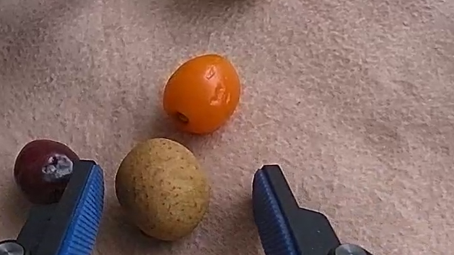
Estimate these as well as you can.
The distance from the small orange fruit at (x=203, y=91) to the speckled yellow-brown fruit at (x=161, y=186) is 3.5cm.
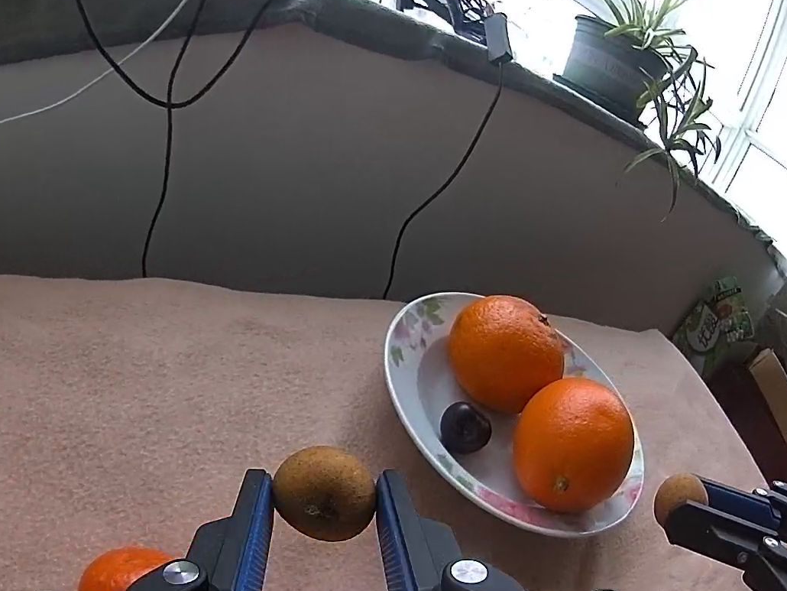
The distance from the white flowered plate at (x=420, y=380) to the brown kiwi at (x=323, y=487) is 15.7cm.
